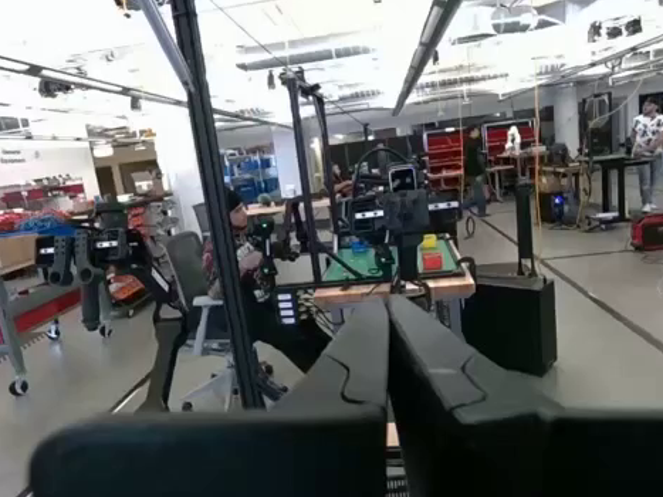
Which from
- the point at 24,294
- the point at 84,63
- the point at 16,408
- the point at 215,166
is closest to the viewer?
the point at 215,166

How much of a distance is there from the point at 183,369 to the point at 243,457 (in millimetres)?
3670

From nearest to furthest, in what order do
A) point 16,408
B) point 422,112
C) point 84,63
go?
point 16,408 → point 84,63 → point 422,112

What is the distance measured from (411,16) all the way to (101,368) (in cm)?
405.9

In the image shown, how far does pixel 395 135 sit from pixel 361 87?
728 millimetres

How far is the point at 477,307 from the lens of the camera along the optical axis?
3.118m

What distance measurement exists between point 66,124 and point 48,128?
17.7cm

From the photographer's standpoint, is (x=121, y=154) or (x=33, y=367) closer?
(x=33, y=367)

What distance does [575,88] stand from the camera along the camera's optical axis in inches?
203.33

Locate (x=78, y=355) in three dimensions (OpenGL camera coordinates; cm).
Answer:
(-212.5, -90.2, -388.2)

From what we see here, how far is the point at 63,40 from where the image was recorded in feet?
13.466

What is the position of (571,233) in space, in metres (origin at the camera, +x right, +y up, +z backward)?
(2.963, 0.184, -5.656)

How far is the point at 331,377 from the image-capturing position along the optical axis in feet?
0.225

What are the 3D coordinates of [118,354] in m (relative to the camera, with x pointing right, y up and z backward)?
(-1.758, -0.874, -3.816)

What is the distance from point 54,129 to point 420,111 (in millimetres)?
4077

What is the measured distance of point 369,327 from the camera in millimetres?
87

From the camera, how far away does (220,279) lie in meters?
0.897

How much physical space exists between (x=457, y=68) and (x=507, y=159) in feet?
4.044

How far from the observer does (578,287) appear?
13.751 feet

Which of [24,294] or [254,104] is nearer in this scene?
[24,294]

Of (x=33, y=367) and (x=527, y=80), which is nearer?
(x=33, y=367)

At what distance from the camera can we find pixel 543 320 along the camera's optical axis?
2.860 metres

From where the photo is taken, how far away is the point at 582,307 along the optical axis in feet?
12.325
